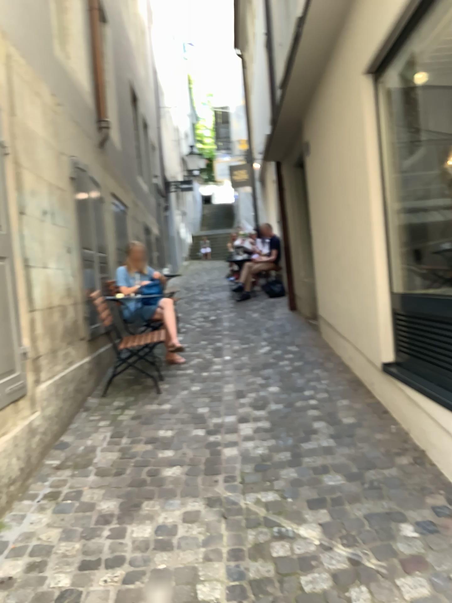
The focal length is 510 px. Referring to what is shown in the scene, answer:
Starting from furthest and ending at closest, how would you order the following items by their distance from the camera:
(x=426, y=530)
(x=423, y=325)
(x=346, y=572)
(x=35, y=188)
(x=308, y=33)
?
(x=308, y=33) → (x=35, y=188) → (x=423, y=325) → (x=426, y=530) → (x=346, y=572)

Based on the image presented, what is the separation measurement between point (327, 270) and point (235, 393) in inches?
61.4

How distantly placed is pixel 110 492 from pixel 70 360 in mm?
1453

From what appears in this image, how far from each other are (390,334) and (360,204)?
94 cm

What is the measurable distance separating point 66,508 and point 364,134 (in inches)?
112

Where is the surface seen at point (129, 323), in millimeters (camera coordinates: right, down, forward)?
(-946, 223, 4914)

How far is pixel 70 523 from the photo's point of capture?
2336 mm

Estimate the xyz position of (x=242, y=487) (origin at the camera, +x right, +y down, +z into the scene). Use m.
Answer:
(0.08, 0.95, 2.57)

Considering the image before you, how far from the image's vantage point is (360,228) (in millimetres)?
3633

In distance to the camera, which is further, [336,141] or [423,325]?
[336,141]

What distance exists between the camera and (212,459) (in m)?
2.92

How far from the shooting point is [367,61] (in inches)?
118

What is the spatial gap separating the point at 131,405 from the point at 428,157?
9.09 feet

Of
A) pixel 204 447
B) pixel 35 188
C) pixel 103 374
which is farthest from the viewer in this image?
pixel 103 374

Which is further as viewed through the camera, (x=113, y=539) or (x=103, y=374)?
(x=103, y=374)

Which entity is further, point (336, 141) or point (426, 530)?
point (336, 141)

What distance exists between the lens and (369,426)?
314 cm

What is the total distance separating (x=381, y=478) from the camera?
2502 mm

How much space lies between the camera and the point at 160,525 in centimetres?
229

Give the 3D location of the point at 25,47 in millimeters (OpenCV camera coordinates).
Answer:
(-1338, -1680, 3367)

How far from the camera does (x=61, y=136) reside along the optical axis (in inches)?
159

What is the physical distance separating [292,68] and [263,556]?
3.92 meters

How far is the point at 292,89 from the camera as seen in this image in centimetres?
484
